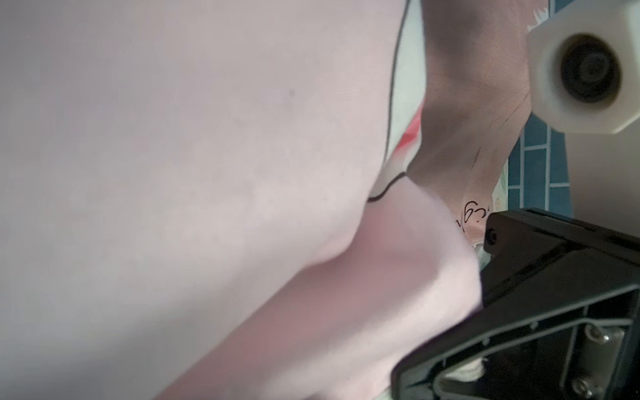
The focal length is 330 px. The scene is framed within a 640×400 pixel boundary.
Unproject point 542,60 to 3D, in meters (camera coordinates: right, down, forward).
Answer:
(0.063, -0.037, 0.091)

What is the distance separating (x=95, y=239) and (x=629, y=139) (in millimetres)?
128

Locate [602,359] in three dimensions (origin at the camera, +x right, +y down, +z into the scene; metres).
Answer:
(0.088, 0.047, 0.091)

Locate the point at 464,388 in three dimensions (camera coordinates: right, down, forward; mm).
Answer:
(48, 58, 99)

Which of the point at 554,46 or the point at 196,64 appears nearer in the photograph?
the point at 196,64

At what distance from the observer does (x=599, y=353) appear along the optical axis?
9.2 centimetres

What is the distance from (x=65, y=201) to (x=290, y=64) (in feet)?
0.119

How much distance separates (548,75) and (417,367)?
0.088m

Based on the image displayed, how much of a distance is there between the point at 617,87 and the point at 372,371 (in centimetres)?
9.7

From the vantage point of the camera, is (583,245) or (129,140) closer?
(129,140)

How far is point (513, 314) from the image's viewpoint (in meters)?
0.093

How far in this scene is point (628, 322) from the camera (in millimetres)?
85

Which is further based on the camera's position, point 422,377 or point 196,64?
point 422,377

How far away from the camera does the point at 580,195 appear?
11.0 cm

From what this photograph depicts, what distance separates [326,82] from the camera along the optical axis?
5.5 centimetres

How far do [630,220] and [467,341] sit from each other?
0.068 metres

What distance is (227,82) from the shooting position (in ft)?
0.164

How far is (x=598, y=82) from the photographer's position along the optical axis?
3.30 inches

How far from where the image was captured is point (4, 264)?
0.047 metres

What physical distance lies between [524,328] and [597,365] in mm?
27

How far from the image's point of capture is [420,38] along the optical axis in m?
0.067
